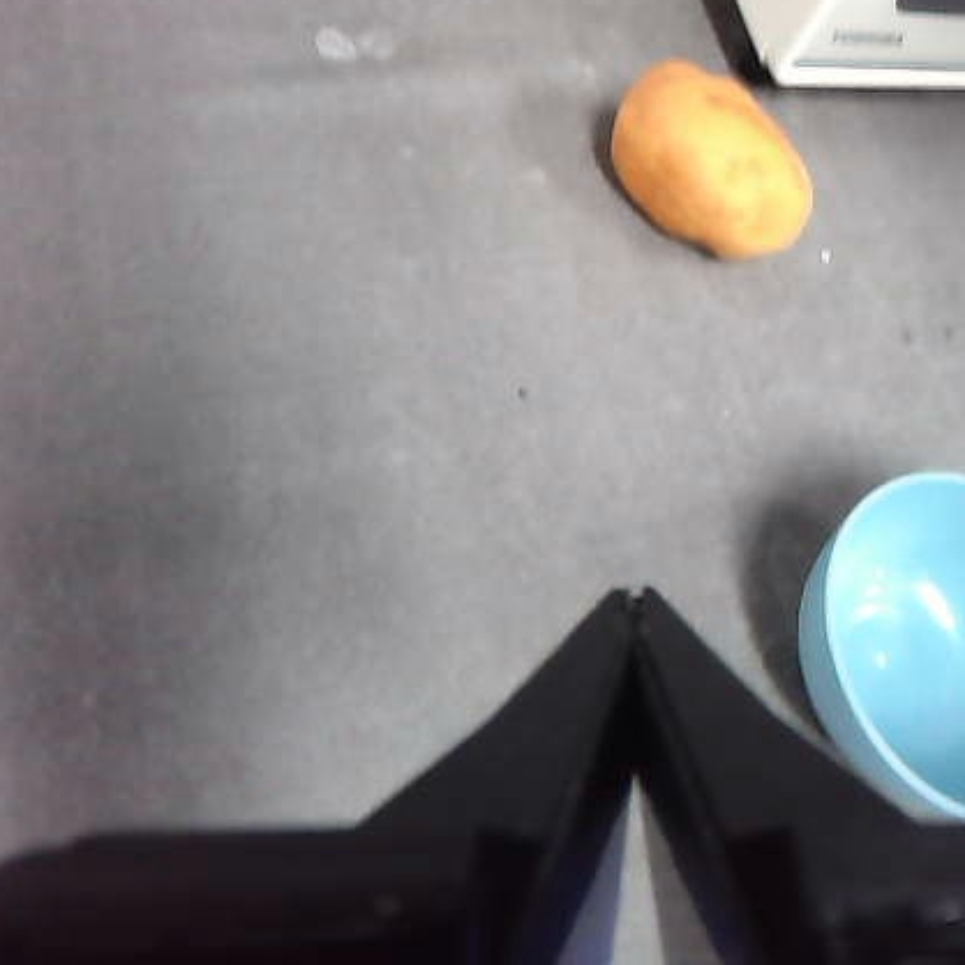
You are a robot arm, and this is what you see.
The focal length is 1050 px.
(1) Is the gripper located left or right of the bowl near (961, 647) in the camera view?
Solution: Left.
(2) The bowl near (961, 647) is where the potato has to end up. Which way does it move, left or right?
Solution: Right.
(3) The bowl near (961, 647) won't move. To reach it, does the potato go up or down in the image?
Solution: Down.
